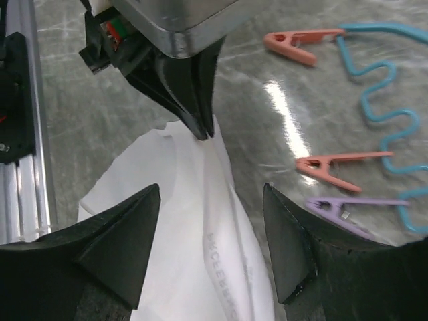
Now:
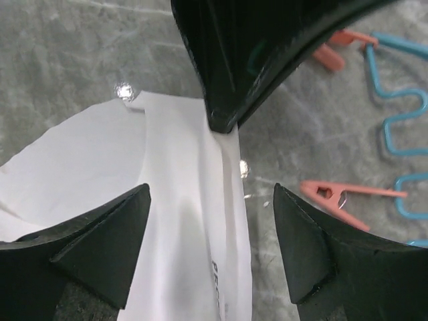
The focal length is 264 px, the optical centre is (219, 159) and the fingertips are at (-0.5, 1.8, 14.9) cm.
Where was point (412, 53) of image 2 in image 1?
[381, 31]
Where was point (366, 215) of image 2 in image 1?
[362, 179]
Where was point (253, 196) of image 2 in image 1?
[260, 179]
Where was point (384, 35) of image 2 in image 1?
[348, 24]
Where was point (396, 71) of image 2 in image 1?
[370, 49]
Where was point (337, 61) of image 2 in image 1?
[309, 57]
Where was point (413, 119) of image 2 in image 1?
[392, 86]
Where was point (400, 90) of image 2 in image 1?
[369, 65]
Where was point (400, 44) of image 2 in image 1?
[366, 27]
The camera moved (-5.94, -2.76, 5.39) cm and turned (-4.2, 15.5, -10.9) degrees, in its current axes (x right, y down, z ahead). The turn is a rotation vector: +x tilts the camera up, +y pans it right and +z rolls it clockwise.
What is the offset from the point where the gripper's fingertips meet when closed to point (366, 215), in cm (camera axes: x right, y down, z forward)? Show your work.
Match in image 1: (362, 179)
Lens distortion: small
With the camera's turn undone = (362, 179) rotated by (4.2, -15.5, 10.9) degrees = (276, 176)
Disparity in x = 276 - 366 = -90 px
Pixels from centre = 276 - 219 = 57 px
Depth = (focal length * move right - pixels from centre * move ahead) / disparity = (264 * (-5.94) - 57 * 5.39) / (-90) = (-1568.16 - 307.23) / (-90) = -1875.39 / (-90) = 20.8 cm
Right of the camera ~ 11.7 cm
Down from the camera ~ 4.5 cm
Offset = (right, down, depth) - fingertips = (11.7, 4.5, 20.8) - (-0.5, 1.8, 14.9) = (12.2, 2.7, 5.9) cm
If I closed now, would that point be between the fingertips? no
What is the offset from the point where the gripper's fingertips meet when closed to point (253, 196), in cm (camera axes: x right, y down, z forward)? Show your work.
Match in image 1: (260, 179)
Lens distortion: small
With the camera's turn undone = (260, 179) rotated by (4.2, -15.5, 10.9) degrees = (186, 160)
Disparity in x = 186 - 253 = -67 px
Pixels from centre = 186 - 219 = -33 px
Depth = (focal length * move right - pixels from centre * move ahead) / disparity = (264 * (-5.94) - (-33) * 5.39) / (-67) = (-1568.16 - (-177.87)) / (-67) = -1390.29 / (-67) = 20.8 cm
Right of the camera = (x - centre x) * depth / focal length = (253 - 219) * 20.8 / 264 = 2.7 cm
Down from the camera = (y - centre y) * depth / focal length = (196 - 159) * 20.8 / 264 = 2.9 cm
Offset = (right, down, depth) - fingertips = (2.7, 2.9, 20.8) - (-0.5, 1.8, 14.9) = (3.2, 1.1, 5.9) cm
If I closed now, would that point be between the fingertips? no
